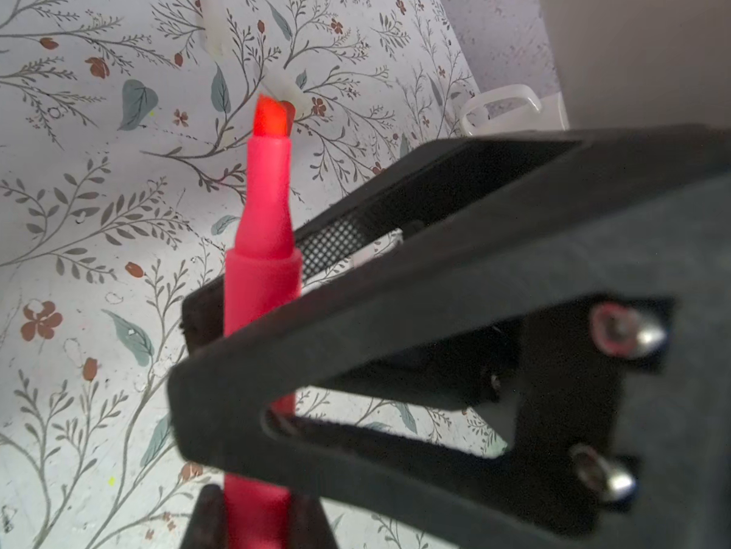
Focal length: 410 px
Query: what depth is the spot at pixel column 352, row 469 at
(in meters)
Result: 0.069 m.
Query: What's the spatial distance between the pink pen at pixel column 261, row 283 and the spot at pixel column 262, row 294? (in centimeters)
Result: 0.2 cm.
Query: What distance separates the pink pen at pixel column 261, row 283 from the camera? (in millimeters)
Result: 71 mm.
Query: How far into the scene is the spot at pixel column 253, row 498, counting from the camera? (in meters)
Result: 0.080 m.
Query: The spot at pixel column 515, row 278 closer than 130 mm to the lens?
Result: Yes.
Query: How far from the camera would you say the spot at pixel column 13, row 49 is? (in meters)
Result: 0.160 m.
